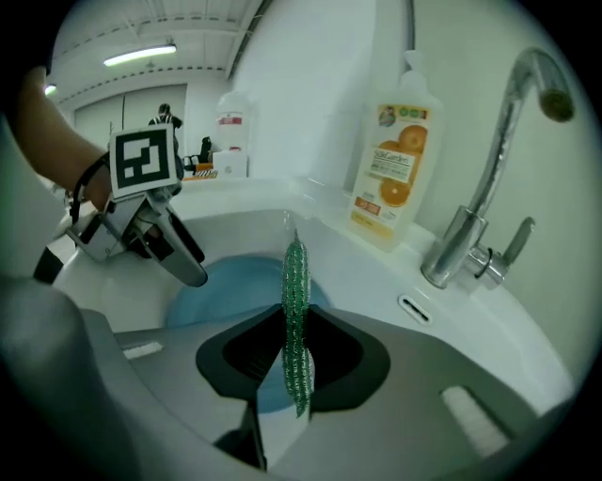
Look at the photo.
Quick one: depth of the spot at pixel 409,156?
13.0 centimeters

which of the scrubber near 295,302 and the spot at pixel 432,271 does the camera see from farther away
the spot at pixel 432,271

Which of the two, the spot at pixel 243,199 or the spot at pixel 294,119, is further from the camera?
the spot at pixel 294,119

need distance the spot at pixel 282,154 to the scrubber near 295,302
62.0 centimeters

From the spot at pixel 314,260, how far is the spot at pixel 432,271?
19.6 centimeters

